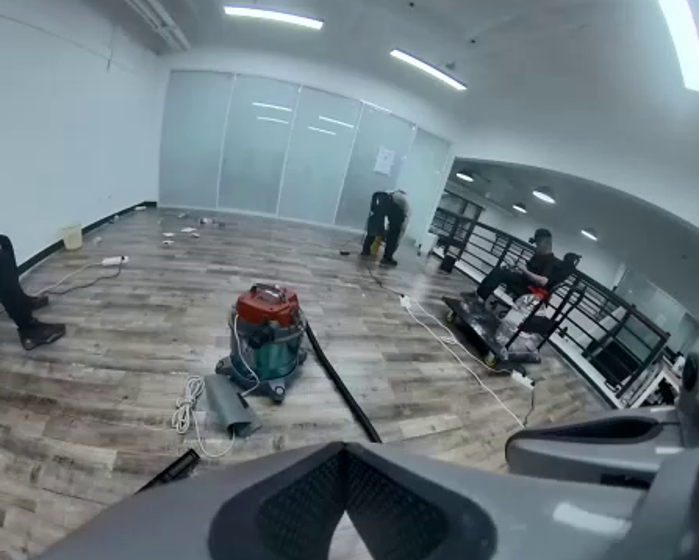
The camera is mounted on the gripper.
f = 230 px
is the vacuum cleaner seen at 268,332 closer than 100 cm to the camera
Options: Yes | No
Yes
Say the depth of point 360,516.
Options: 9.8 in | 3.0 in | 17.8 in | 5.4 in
3.0 in
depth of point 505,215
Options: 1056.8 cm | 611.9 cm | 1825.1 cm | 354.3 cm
611.9 cm
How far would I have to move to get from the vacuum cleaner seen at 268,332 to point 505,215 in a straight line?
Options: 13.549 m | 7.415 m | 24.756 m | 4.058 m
7.415 m
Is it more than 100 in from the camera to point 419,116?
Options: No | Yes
Yes
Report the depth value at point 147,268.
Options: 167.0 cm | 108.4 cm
167.0 cm
